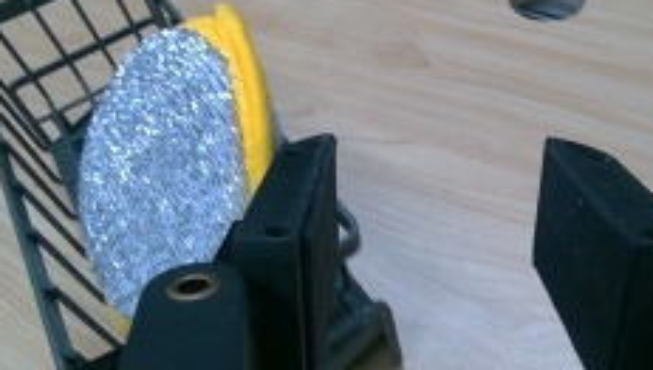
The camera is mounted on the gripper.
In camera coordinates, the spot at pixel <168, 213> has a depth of 20.9 cm.
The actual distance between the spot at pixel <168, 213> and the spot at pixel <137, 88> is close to 5.2 cm.
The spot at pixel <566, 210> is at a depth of 8.9 cm.
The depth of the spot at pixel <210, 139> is 19.7 cm.
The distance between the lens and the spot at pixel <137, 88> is 23.0 cm.
